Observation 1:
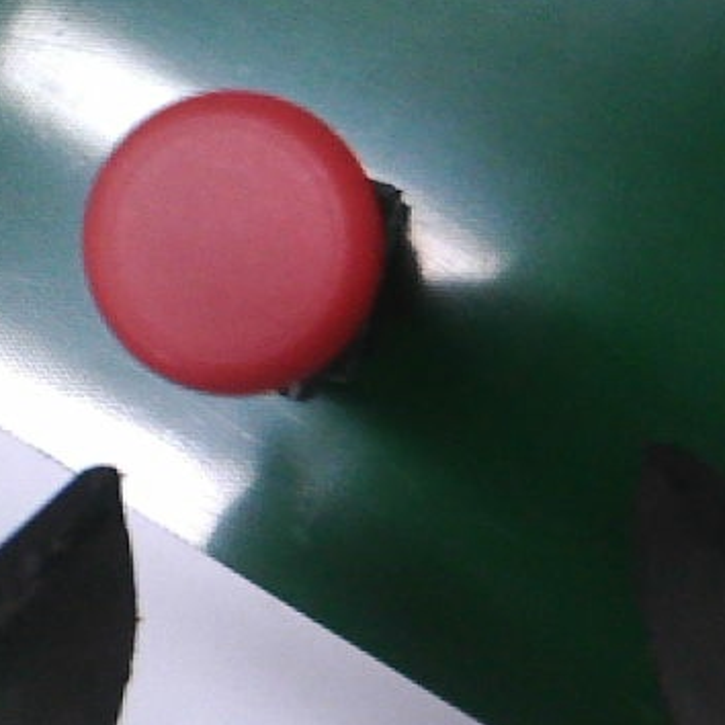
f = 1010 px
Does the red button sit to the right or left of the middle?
Left
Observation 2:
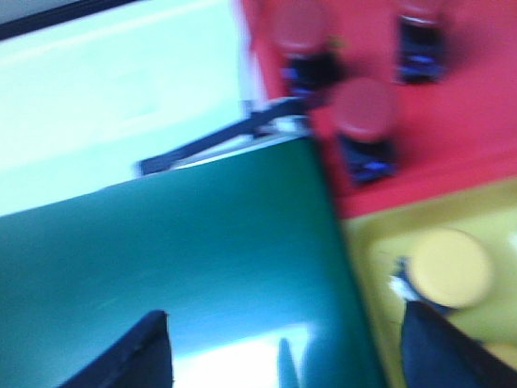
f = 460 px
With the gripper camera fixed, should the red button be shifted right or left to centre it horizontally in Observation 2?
Left
